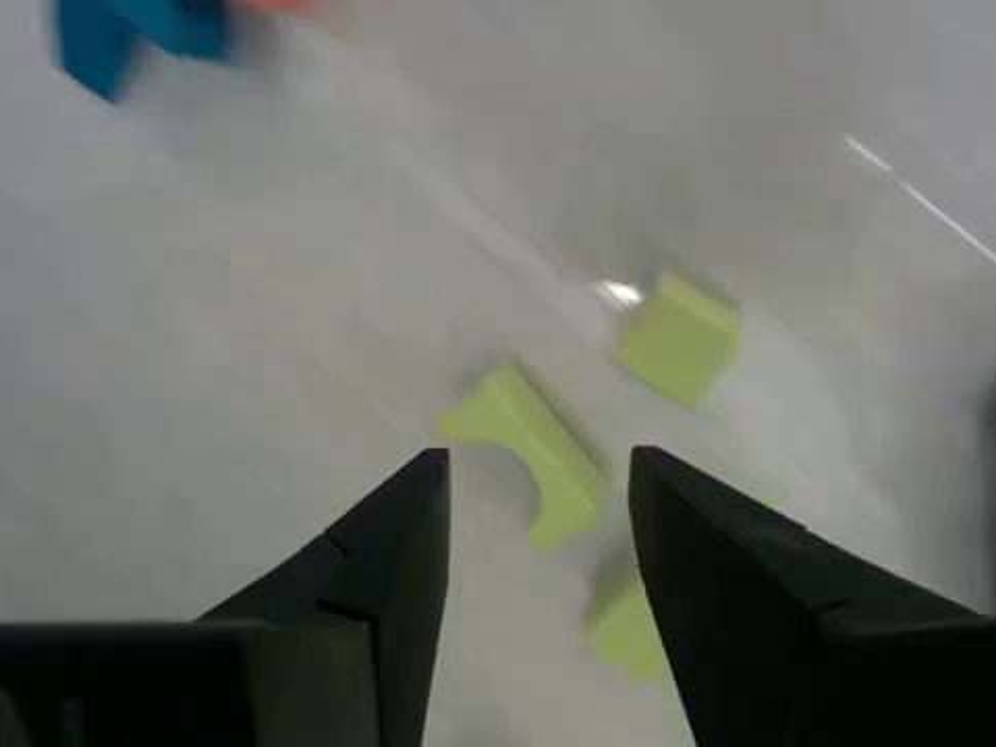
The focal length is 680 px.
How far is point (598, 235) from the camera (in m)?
0.235
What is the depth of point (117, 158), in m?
0.281
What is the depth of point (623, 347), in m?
0.214
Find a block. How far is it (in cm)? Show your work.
Location: (677, 343)
Edge pixels: (652, 384), (709, 297)
Apparent span = sqrt((709 - 652)^2 + (384 - 297)^2) = 104 px
Actual span: about 3.2 cm
Depth = focal length * actual span / apparent span = 680 * 3.2 / 104 = 20.9 cm
